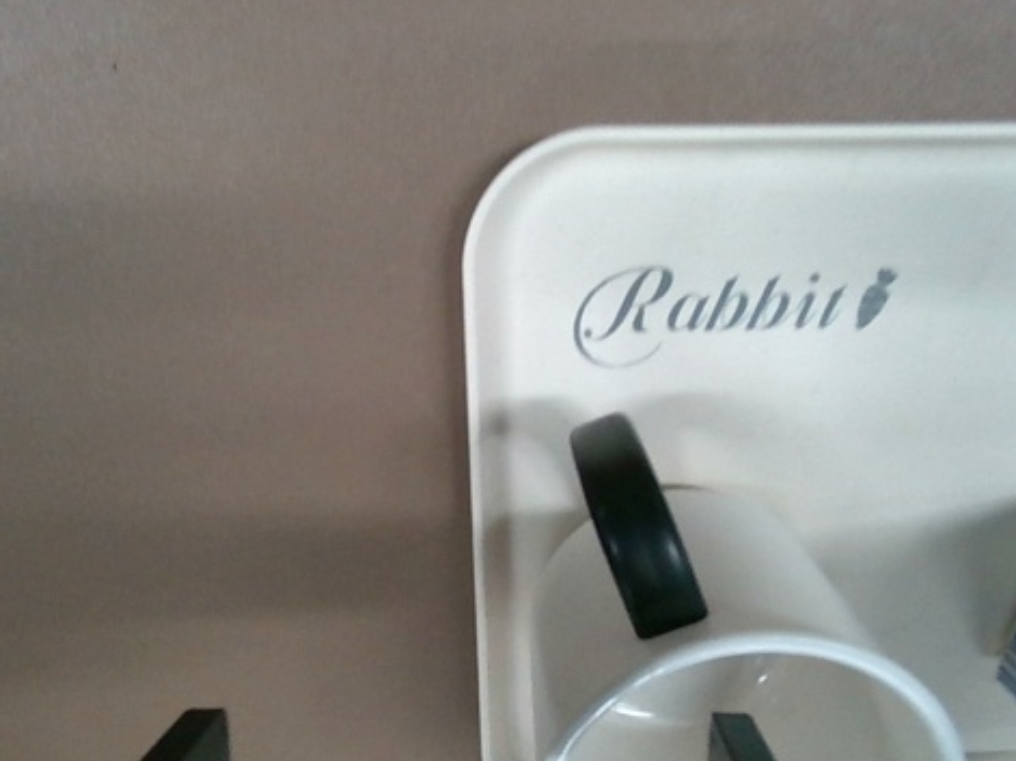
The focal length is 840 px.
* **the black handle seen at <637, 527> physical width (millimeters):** 16
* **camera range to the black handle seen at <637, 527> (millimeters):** 171
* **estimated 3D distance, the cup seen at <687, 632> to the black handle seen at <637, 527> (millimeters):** 24
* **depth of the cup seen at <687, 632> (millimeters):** 172
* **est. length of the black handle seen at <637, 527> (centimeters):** 4.9
